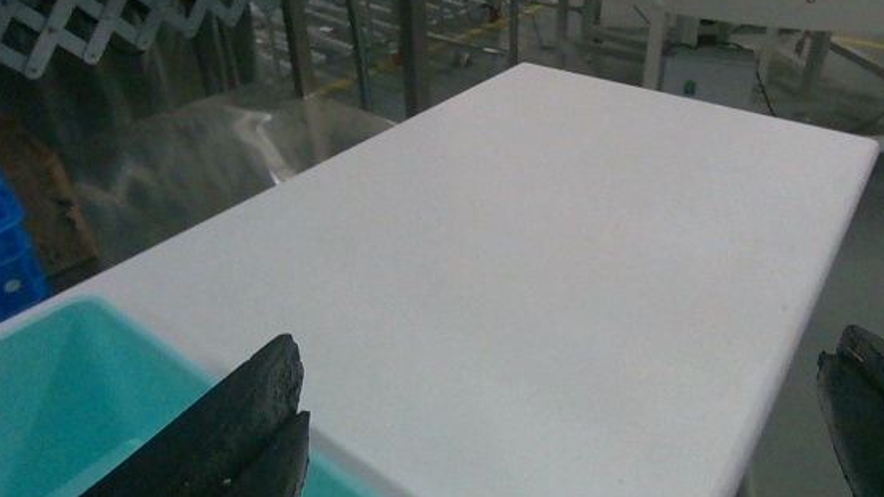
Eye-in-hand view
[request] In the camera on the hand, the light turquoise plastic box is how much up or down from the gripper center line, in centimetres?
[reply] 19.0 centimetres down
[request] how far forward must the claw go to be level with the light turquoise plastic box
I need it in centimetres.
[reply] 17.8 centimetres
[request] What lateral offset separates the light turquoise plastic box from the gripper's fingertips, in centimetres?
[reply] 23.9 centimetres to the left
